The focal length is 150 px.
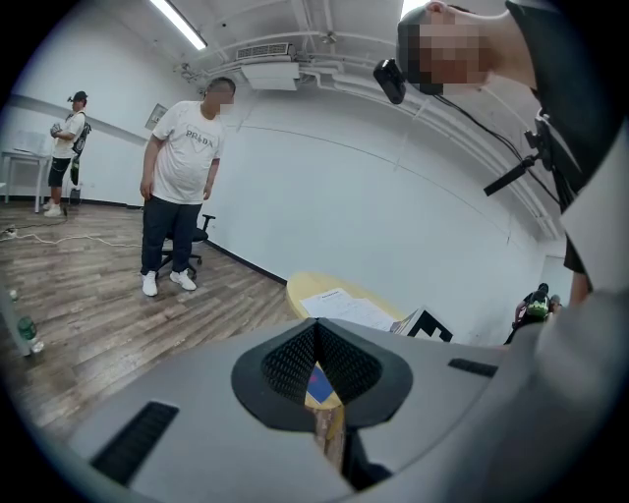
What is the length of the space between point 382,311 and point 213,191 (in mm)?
2875

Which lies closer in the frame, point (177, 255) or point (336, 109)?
point (177, 255)

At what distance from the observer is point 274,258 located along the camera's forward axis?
2.071 m

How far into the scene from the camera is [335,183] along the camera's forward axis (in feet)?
6.137

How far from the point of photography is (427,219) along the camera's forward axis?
1696 millimetres

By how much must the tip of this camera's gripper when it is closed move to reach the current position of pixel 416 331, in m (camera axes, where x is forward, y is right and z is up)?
(0.024, 0.105, -0.041)

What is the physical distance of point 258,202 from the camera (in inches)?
81.17

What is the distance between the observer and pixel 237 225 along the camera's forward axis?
214.1 centimetres

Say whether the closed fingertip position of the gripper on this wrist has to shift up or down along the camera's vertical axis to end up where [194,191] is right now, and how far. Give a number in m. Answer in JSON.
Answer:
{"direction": "up", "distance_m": 0.455}

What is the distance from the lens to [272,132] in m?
1.971

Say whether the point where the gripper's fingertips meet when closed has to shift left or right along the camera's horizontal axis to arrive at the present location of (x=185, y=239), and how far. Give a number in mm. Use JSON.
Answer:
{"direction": "left", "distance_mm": 1060}

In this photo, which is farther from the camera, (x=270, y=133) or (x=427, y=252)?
(x=270, y=133)

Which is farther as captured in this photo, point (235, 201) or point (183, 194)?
point (235, 201)

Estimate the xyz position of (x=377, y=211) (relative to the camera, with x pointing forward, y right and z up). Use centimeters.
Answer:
(180.5, 81.3, 45.9)

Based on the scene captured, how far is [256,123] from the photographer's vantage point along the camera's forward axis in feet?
6.588

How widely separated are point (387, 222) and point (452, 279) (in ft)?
4.351

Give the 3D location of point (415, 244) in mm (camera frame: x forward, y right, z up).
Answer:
(1747, 1325, 41)

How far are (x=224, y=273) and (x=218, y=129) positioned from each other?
1.535 metres

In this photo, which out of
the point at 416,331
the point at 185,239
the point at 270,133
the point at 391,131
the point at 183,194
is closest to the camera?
the point at 416,331

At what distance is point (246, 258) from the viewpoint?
2149mm

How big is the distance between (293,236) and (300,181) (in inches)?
30.32

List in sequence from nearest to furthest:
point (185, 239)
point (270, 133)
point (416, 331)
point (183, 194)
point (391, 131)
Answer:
1. point (416, 331)
2. point (183, 194)
3. point (185, 239)
4. point (391, 131)
5. point (270, 133)

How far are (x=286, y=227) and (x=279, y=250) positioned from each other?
332 mm

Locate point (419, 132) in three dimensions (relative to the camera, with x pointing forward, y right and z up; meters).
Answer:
(1.602, 1.548, 1.713)

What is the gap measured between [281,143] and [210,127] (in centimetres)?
141.4

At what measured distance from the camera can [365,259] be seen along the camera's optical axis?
1.873m

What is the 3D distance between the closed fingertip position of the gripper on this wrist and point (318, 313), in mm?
300
